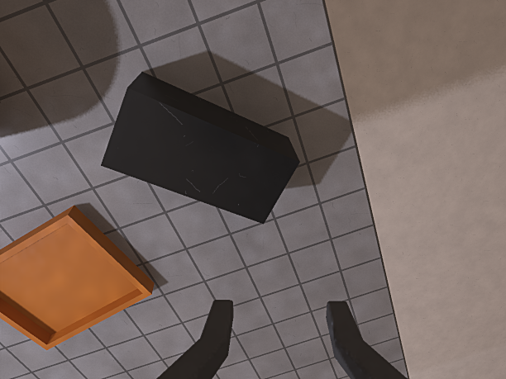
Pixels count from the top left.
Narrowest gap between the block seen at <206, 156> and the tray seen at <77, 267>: 67 mm
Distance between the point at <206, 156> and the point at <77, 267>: 168 mm
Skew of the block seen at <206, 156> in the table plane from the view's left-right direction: 26 deg
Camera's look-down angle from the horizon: 60 deg
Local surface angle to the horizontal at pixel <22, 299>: 0 deg
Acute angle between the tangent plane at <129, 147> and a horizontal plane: 0 deg
